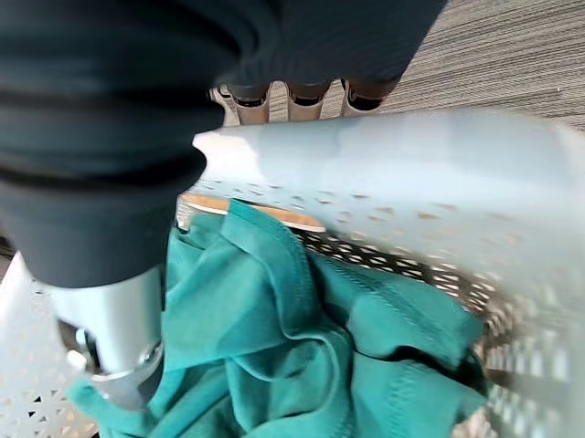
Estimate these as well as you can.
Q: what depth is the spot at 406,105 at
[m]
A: 0.683m
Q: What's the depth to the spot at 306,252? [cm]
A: 13.2cm
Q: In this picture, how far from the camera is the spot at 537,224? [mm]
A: 67mm
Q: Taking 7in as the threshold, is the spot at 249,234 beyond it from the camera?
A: no
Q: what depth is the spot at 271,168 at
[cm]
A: 10.5cm
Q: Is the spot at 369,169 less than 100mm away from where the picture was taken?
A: yes
